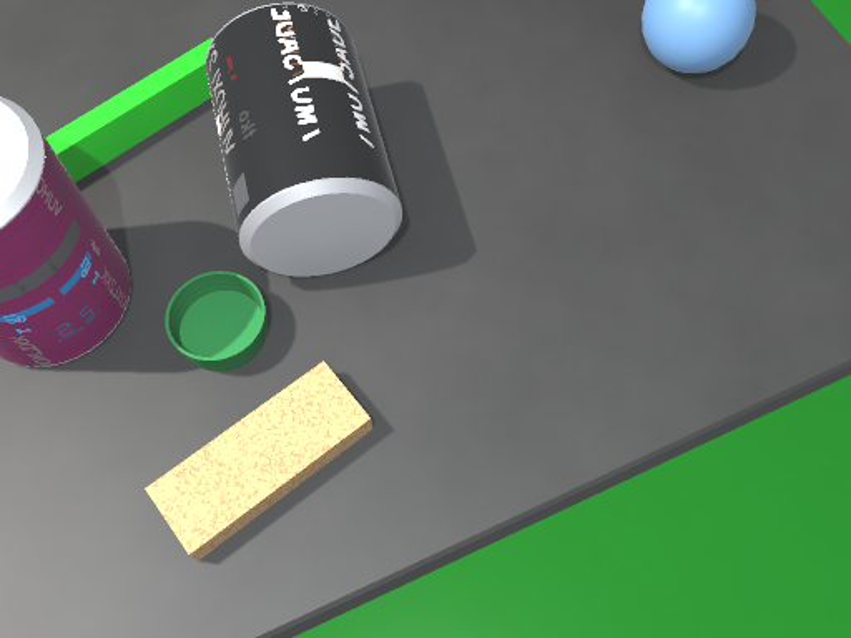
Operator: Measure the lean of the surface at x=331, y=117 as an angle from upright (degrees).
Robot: 66
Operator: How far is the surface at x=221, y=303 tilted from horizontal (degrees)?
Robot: 0
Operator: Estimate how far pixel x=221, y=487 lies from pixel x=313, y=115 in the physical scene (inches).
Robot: 6
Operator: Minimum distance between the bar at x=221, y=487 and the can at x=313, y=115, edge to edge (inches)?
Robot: 2
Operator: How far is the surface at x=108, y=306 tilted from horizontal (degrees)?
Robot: 90
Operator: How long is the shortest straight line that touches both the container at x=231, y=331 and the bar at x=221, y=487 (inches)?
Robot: 1
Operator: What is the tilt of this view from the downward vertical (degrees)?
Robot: 26
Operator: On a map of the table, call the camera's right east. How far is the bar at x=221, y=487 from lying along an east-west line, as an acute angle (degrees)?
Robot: 39
